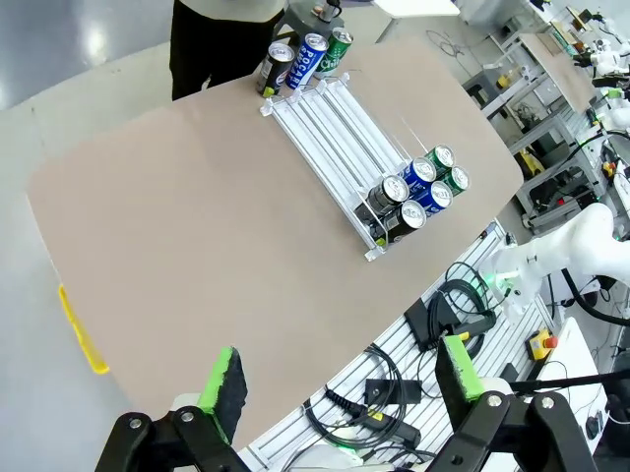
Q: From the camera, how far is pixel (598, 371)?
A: 233.2 cm
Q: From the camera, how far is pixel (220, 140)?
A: 64.0 cm
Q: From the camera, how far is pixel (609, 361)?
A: 244.9 cm
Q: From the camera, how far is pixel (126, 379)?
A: 46.5 cm
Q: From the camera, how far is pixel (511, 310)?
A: 96.7 cm
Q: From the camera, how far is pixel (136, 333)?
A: 49.2 cm
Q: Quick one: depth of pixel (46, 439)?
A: 93.6 cm
